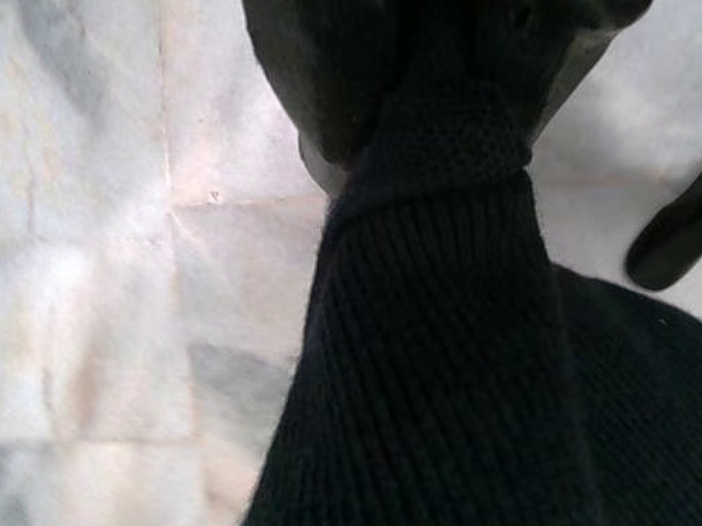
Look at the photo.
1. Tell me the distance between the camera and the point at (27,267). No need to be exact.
723 mm
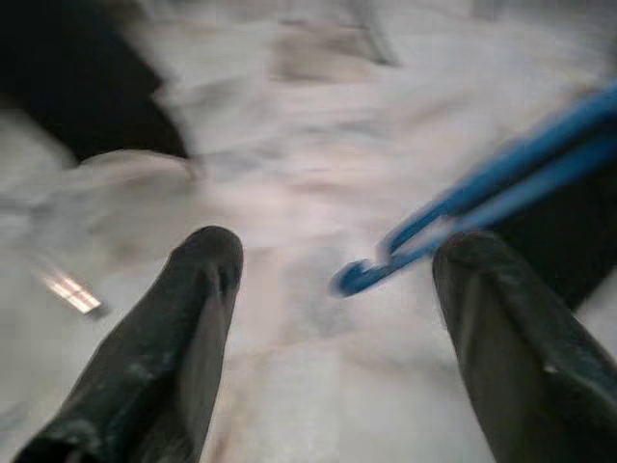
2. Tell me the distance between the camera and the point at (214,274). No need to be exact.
76 mm
